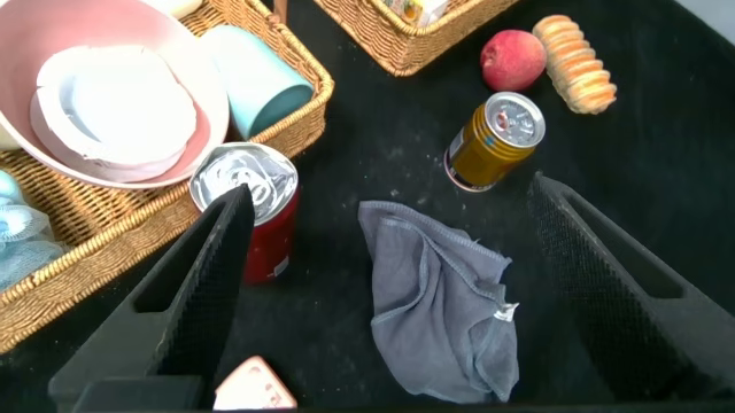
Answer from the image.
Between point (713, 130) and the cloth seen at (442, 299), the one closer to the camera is the cloth seen at (442, 299).
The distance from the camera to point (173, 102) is 299 mm.
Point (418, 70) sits 450 mm from the camera.
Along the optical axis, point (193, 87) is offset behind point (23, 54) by 62 mm.
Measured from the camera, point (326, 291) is 333 mm away.
